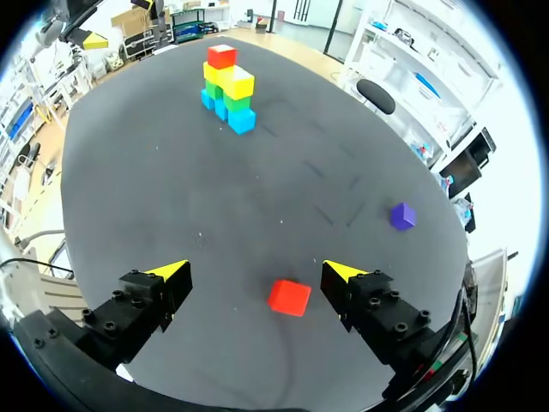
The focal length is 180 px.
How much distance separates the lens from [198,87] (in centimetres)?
31.5

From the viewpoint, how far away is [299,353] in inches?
5.62

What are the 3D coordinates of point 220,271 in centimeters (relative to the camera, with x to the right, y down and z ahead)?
(-4.5, 7.4, 17.6)

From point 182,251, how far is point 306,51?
10.616 ft

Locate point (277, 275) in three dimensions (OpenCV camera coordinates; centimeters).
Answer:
(1.5, 7.9, 18.1)

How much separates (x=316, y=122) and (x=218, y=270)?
0.283 metres

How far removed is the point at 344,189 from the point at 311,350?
0.214 meters

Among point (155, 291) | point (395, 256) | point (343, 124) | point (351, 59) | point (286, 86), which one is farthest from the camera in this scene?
point (351, 59)

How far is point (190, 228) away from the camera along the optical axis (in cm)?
19.1

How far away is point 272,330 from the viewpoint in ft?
0.503

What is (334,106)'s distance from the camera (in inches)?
13.04

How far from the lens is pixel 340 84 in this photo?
126.7 cm

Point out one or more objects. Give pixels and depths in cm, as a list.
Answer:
- loose red cube (289, 297): 14.4 cm
- dark table (155, 190): 20.6 cm
- top red cube (221, 56): 17.9 cm
- purple cube (402, 215): 20.2 cm

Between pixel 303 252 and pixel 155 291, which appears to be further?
pixel 303 252

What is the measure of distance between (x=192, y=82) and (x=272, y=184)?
312 mm

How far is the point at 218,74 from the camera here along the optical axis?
20.4 cm

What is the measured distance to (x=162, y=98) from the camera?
0.957ft

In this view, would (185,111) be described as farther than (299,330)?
Yes
